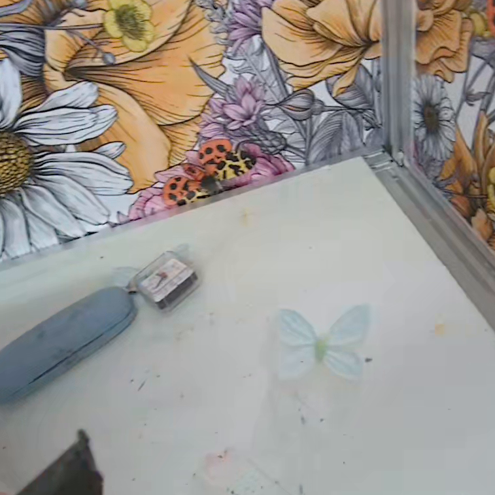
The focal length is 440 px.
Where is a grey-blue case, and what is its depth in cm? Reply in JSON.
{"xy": [86, 325], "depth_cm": 47.0}
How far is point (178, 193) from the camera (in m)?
0.686
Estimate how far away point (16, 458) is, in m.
0.410
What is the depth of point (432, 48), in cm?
58.5
